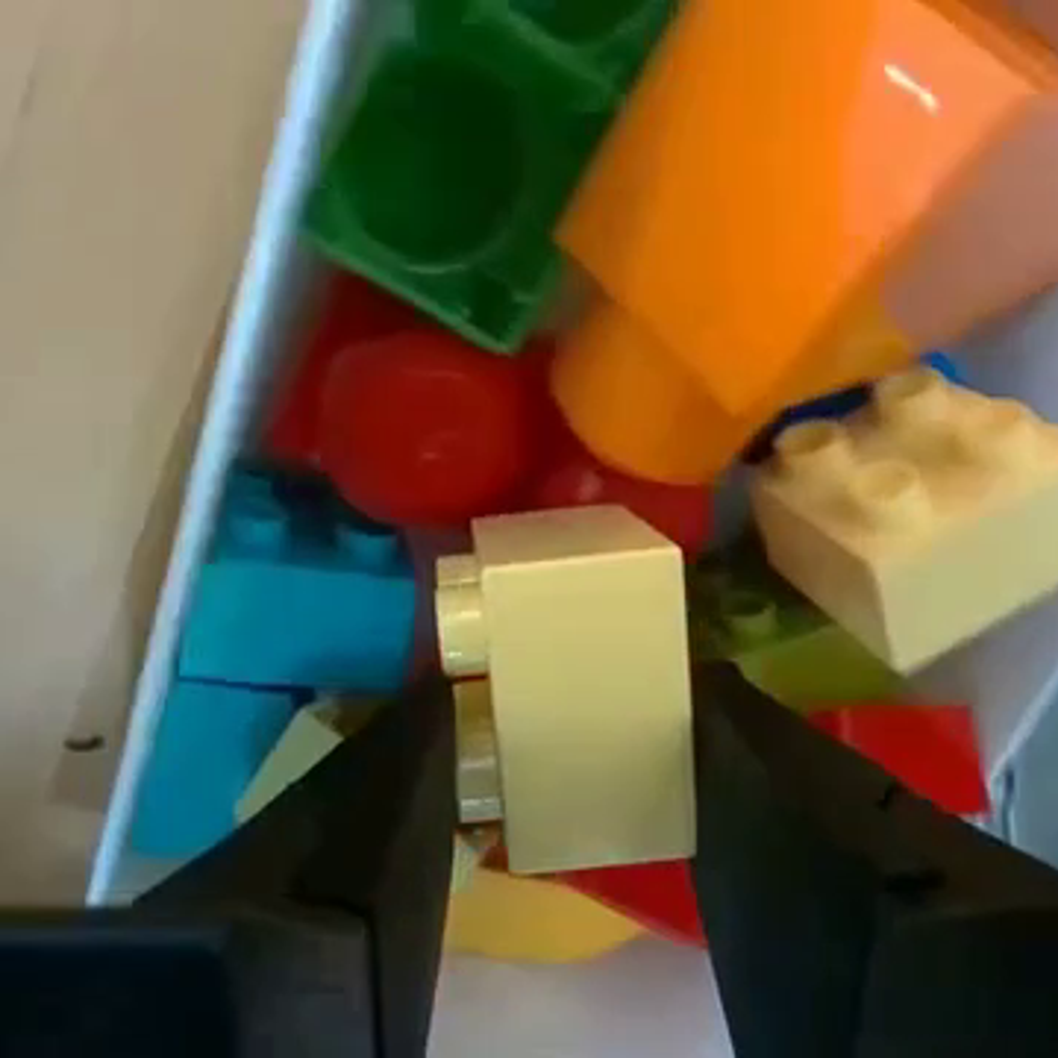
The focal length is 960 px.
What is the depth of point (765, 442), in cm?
13.7
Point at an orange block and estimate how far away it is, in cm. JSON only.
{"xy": [868, 171], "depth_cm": 8.3}
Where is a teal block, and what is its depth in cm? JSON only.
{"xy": [221, 721], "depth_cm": 13.2}
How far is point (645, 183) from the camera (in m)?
0.096
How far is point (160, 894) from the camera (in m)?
0.060
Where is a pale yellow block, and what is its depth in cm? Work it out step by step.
Position in the image: (927, 501)
Endpoints: (873, 404), (997, 621)
Size in pixels = sqrt((997 - 873)^2 + (621 - 404)^2) = 250 px
Physical size: about 3.3 cm
Distance from the camera = focal length * physical size / size in pixels = 960 * 3.3 / 250 = 12.7 cm
